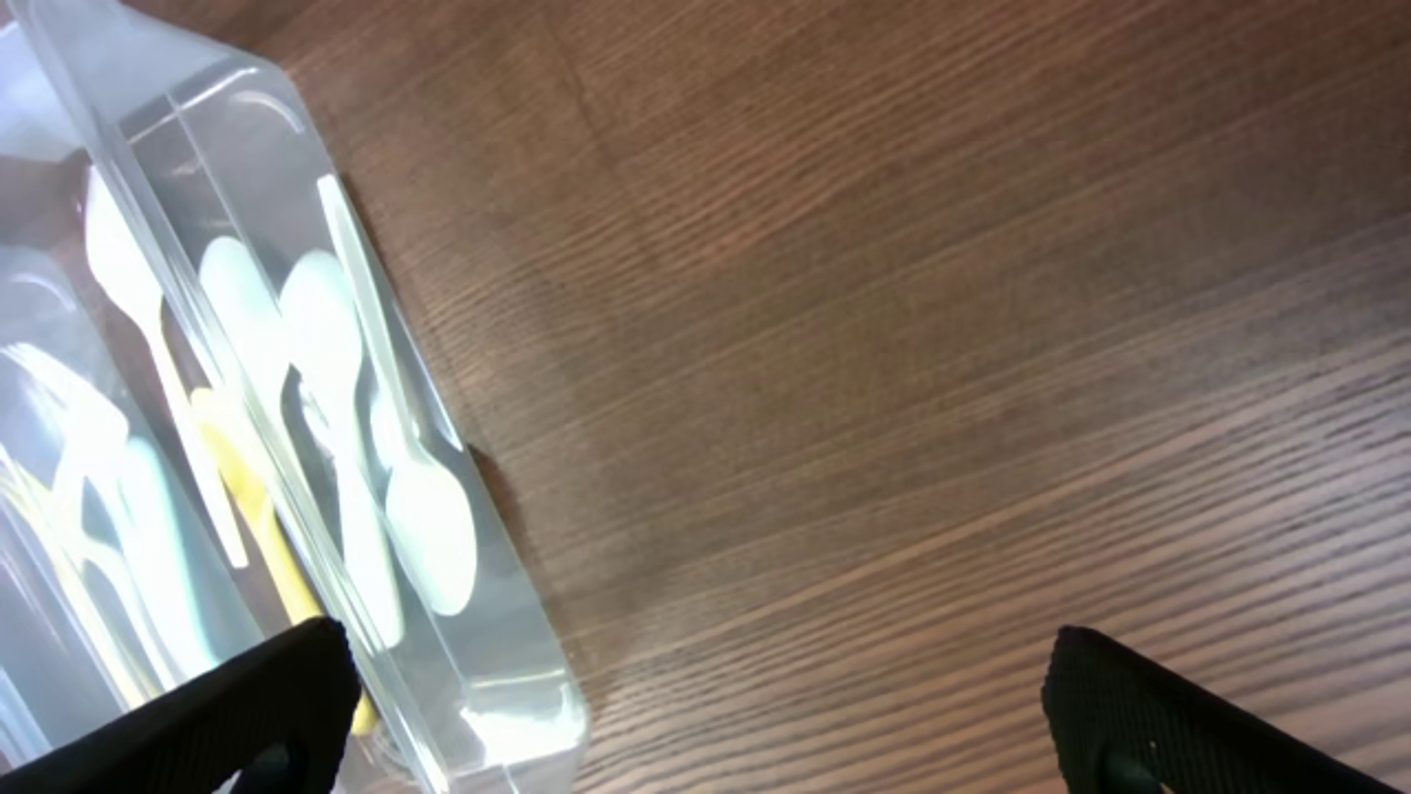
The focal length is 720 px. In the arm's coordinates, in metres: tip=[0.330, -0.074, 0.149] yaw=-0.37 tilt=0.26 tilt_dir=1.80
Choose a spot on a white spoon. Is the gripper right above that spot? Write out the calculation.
White spoon: at (316, 301)
Spot straight below the gripper: (770, 399)
Offset right in the image ≈ -0.173 m
Offset up in the image ≈ 0.031 m
Image right, in the arm's axes = (cos(yaw), sin(yaw)) = (cos(-0.37), sin(-0.37)) = (0.932, -0.362)
Image up, in the arm's axes = (-sin(yaw), cos(yaw)) = (0.362, 0.932)
Move = offset right × image right + offset up × image up = -0.173 × (0.932, -0.362) + 0.031 × (0.362, 0.932) = (-0.150, 0.092) m
Goal = tip + move = (0.330, -0.074) + (-0.150, 0.092) = (0.180, 0.018) m
Length of the move = √((-0.150)² + 0.092²) = 0.176 m
Lined up (within 0.02 m)? 0.176 ≥ 0.02, so no
